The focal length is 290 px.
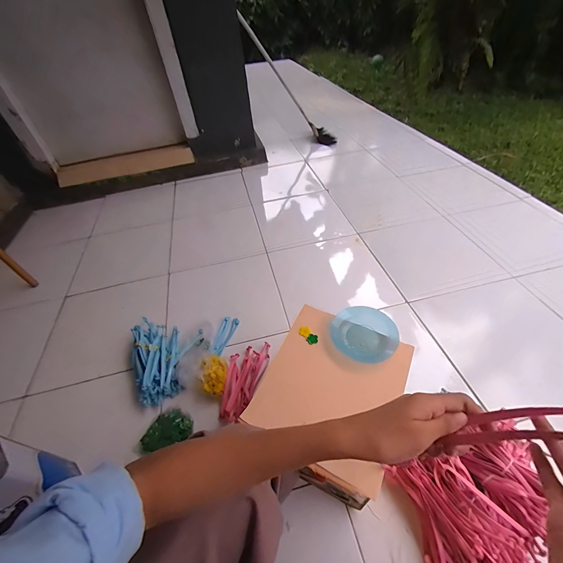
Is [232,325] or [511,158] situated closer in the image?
[232,325]

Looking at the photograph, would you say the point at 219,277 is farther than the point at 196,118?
No

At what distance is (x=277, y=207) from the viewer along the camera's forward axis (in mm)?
2076

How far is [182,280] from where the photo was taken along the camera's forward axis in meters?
1.072

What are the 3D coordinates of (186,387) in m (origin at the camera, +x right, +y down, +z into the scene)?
(-0.260, 0.290, 0.780)

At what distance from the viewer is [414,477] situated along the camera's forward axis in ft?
1.842

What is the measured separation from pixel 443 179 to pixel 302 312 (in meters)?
1.193

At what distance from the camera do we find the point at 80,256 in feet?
3.846

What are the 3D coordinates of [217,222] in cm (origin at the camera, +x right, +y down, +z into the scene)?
(-32.8, -30.0, 145.9)

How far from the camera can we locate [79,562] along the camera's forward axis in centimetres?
18.5

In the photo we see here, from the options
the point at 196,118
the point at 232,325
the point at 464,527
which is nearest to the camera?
the point at 464,527

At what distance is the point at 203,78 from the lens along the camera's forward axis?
1342 millimetres

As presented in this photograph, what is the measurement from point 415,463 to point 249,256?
2.688ft

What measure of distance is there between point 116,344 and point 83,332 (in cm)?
10.7

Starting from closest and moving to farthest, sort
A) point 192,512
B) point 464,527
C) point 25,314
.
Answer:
point 192,512
point 464,527
point 25,314

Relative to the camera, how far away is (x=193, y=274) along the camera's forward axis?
109.1 centimetres

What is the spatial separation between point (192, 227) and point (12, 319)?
75.5 centimetres

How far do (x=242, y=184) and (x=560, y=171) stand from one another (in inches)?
74.34

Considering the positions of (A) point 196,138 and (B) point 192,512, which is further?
(A) point 196,138

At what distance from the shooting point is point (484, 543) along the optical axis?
47.2cm

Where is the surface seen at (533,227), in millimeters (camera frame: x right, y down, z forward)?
(990, -212, 1120)

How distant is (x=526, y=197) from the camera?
4.038 feet

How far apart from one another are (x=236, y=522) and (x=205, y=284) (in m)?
0.840
